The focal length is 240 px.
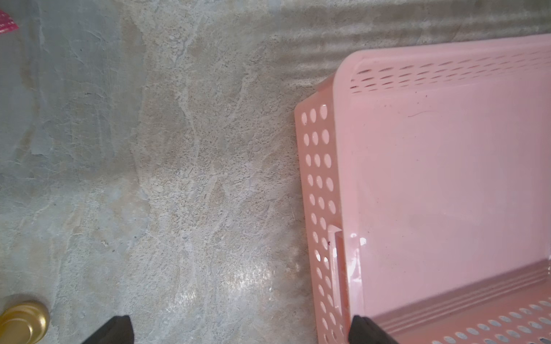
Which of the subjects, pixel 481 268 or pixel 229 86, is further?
pixel 481 268

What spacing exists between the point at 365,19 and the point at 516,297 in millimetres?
323

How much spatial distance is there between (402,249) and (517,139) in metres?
0.171

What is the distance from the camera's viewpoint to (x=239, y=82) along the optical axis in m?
0.198

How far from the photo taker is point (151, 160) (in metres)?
0.178

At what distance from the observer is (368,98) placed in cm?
23.7

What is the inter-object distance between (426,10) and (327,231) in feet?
0.708

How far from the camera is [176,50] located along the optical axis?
0.181 m

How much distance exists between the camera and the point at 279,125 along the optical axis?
21.2 cm

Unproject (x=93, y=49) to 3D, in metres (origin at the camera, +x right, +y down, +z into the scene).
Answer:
(-0.129, -0.082, 0.161)

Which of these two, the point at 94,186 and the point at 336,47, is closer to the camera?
the point at 94,186

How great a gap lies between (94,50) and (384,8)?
24.0cm

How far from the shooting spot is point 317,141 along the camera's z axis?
171 millimetres

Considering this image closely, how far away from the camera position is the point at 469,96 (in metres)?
0.274

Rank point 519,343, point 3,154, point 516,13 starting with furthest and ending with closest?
1. point 516,13
2. point 519,343
3. point 3,154

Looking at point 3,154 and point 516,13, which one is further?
point 516,13

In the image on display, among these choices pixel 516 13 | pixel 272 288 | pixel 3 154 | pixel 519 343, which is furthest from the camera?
pixel 516 13

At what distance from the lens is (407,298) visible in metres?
0.267

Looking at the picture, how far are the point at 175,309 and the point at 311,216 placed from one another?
5.30 inches

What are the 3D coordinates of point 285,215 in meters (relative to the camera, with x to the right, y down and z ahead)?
(0.007, 0.037, 0.218)

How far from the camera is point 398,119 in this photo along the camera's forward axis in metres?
0.248

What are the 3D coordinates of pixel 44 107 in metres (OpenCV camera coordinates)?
(-0.161, -0.042, 0.152)

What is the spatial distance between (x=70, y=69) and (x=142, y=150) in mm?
69
